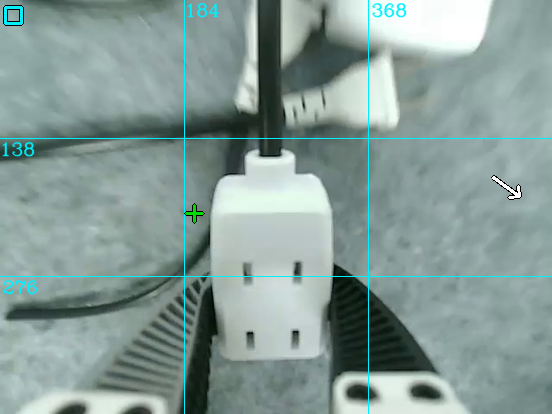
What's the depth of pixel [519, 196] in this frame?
160 mm
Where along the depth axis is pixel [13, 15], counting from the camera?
126 mm
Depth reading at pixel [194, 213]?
144 mm
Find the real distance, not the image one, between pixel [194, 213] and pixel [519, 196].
131 mm
